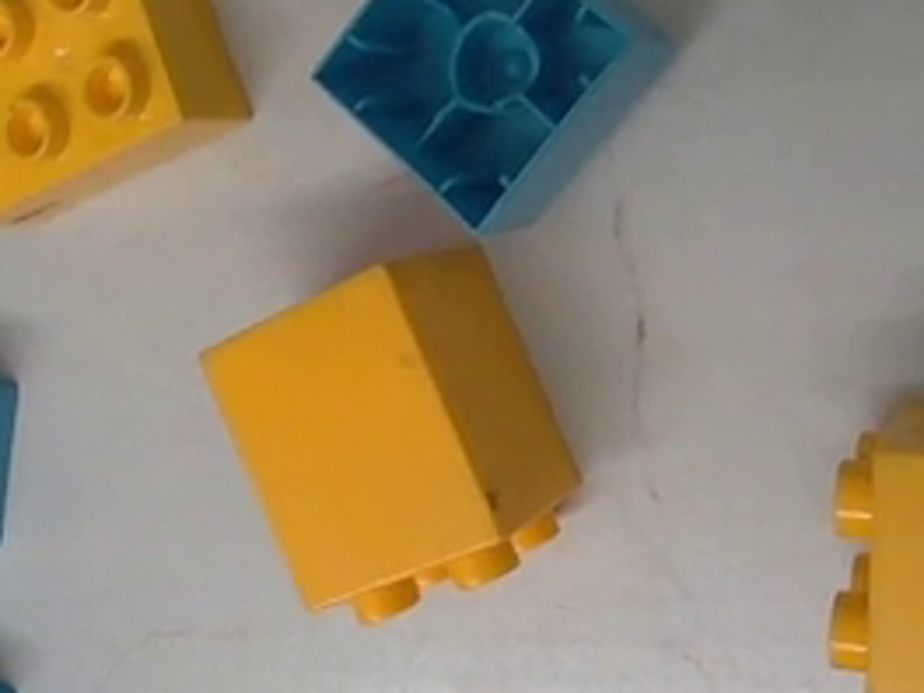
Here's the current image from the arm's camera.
Q1. Estimate depth: the blue square brick @ x=484, y=61. Roughly is fine.
A1. About 7 in.

Q2. How far is the yellow lego @ x=390, y=421 from me, looking through this camera? Roughly is fine.
A2. About 7 in.

Q3. Does the yellow lego @ x=390, y=421 fit in 0.8 in of space side to side? (Y/N)
A3. N.

Q4. distance from the yellow lego @ x=390, y=421 to the blue square brick @ x=484, y=61? Roughly is fine.
A4. About 2 in.

